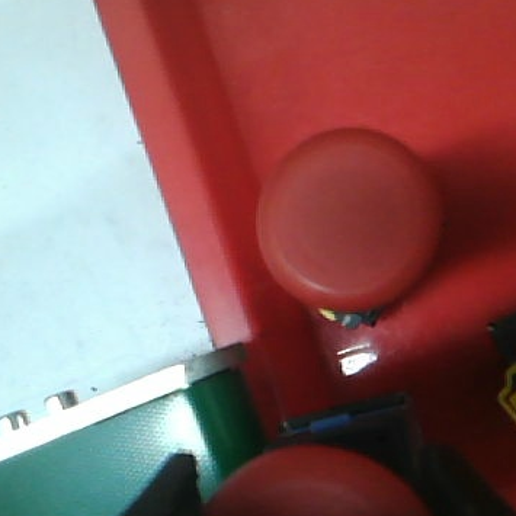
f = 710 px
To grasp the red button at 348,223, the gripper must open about 3.7 cm.
